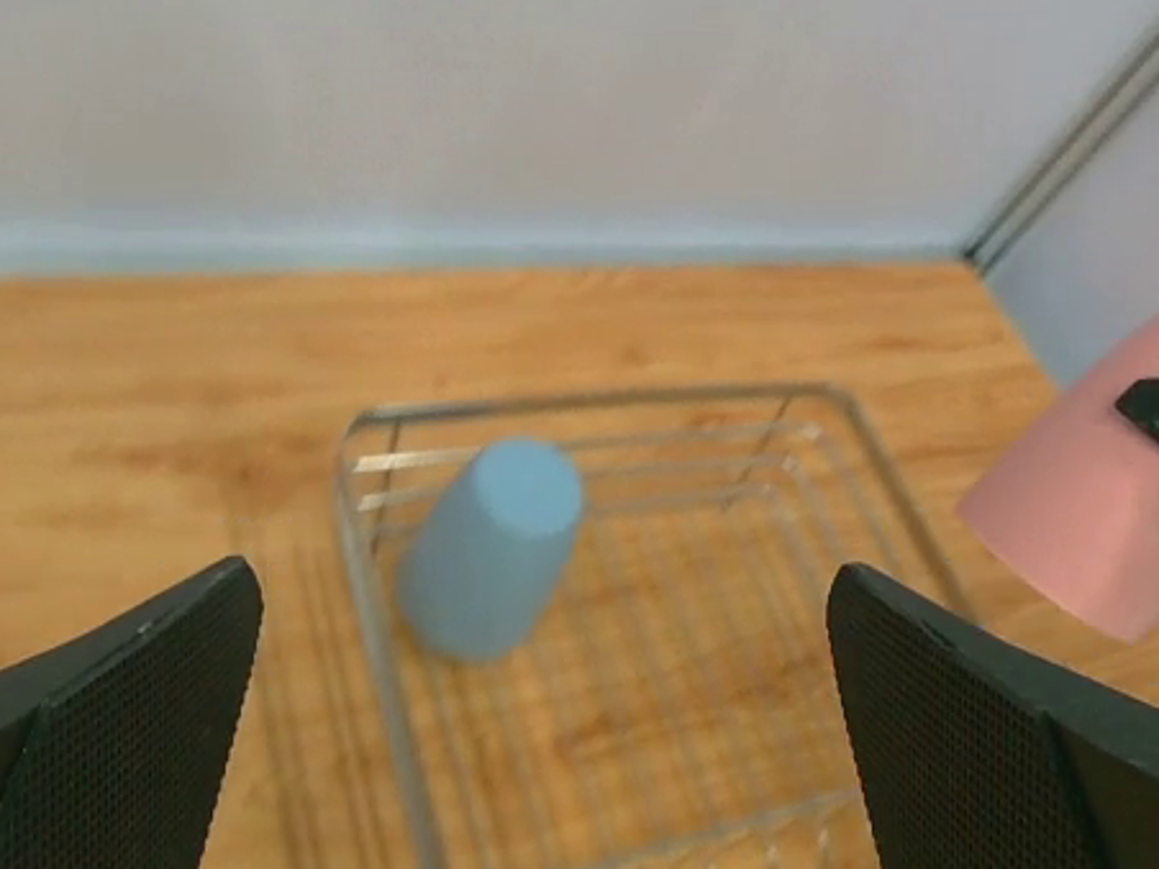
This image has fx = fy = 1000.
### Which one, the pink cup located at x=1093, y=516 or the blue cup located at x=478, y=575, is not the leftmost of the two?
The pink cup.

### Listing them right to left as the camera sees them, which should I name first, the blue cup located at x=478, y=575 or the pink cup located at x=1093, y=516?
The pink cup.

